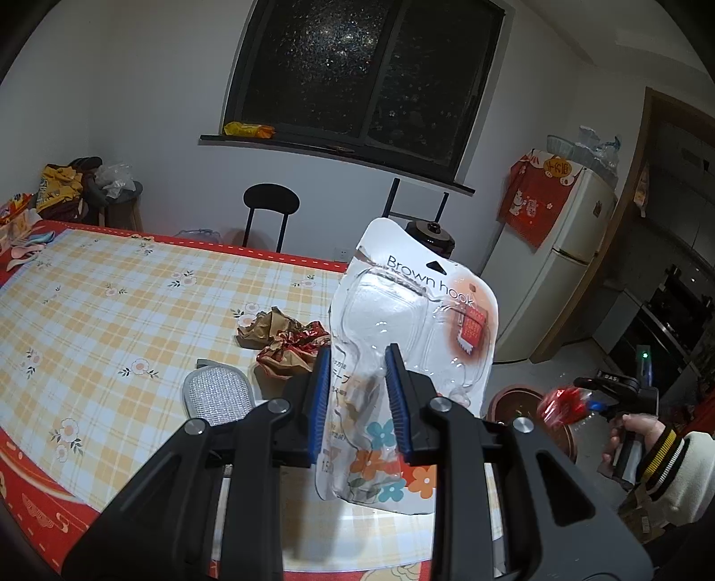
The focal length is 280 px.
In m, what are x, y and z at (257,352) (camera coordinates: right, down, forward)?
(-0.156, 0.103, 0.401)

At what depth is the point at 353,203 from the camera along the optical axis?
1460mm

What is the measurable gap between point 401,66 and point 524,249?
128.2 cm

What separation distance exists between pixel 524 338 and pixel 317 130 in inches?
70.50

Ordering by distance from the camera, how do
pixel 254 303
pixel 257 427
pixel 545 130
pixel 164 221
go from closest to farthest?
pixel 257 427
pixel 254 303
pixel 164 221
pixel 545 130

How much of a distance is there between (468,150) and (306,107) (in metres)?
1.01

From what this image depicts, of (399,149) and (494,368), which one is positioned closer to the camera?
(399,149)

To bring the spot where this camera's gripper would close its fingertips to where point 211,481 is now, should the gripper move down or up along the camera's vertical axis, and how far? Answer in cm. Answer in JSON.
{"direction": "down", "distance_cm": 1.7}

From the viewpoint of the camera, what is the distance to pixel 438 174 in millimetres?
1548

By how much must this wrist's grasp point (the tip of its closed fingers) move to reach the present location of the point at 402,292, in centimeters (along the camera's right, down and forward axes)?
(2.2, -3.2, 0.2)

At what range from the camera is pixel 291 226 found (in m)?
1.45

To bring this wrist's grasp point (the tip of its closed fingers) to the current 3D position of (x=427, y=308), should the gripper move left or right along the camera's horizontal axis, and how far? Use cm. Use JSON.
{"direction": "right", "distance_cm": 3.5}

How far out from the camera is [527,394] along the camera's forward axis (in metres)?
0.51

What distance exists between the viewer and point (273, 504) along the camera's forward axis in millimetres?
43

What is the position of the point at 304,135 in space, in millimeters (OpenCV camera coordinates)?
(-278, -795, 1281)

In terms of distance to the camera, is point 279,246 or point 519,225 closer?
point 279,246

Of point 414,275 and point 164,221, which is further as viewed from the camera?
point 164,221

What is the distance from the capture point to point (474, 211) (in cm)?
165.6

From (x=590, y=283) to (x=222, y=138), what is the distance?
233.3cm

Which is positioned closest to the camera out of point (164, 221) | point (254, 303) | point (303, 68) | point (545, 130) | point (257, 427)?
point (257, 427)

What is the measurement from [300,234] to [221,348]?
117.8 centimetres

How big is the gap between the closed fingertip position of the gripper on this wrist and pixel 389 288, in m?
0.04

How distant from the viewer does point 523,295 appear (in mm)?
1409

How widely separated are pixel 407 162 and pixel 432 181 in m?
0.19

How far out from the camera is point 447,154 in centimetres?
155.8

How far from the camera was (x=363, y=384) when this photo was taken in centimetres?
11.4

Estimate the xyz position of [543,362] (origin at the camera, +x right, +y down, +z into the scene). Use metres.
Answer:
(1.500, 0.611, 1.794)
